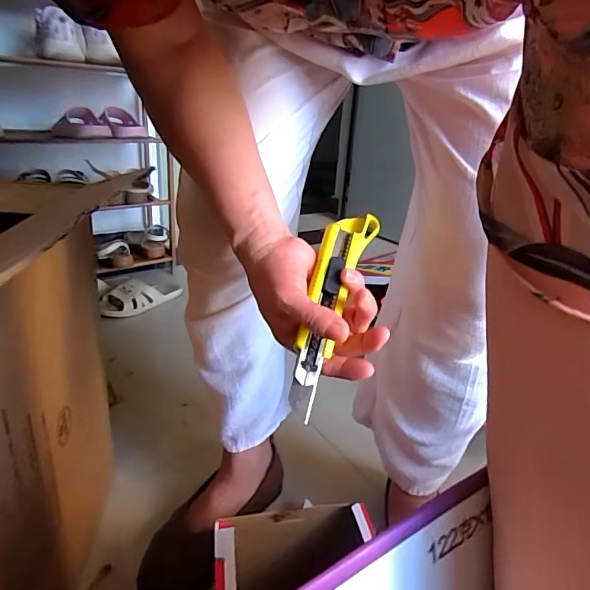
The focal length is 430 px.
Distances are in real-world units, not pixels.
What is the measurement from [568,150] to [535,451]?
10.2 cm

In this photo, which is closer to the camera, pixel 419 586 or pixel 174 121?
pixel 419 586

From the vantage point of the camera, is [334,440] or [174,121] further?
[334,440]

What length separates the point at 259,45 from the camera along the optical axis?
0.399 m

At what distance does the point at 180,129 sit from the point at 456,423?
0.392m

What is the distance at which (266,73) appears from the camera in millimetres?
402

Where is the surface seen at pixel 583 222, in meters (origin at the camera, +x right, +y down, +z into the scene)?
(0.076, -0.019, 0.110)

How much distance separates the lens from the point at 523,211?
0.125m

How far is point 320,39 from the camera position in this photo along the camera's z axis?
1.254 ft

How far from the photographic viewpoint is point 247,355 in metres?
0.491

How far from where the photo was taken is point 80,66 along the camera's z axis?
101.2 centimetres

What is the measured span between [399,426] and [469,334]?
0.182m

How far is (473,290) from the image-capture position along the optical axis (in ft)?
1.126

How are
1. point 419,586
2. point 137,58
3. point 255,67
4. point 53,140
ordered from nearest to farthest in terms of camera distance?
point 419,586 < point 137,58 < point 255,67 < point 53,140

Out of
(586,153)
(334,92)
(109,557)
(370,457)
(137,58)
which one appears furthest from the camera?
(370,457)

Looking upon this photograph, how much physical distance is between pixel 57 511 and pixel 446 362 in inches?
15.84

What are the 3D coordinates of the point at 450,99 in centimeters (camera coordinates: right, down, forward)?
(13.6, -17.2, 36.3)

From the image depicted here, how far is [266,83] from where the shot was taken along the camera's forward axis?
404 mm

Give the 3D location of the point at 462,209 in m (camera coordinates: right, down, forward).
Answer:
(0.137, -0.069, 0.342)

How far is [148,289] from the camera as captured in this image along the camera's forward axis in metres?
1.128

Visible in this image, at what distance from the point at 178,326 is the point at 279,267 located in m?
1.072

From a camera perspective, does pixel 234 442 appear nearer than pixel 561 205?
No

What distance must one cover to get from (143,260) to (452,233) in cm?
110.3
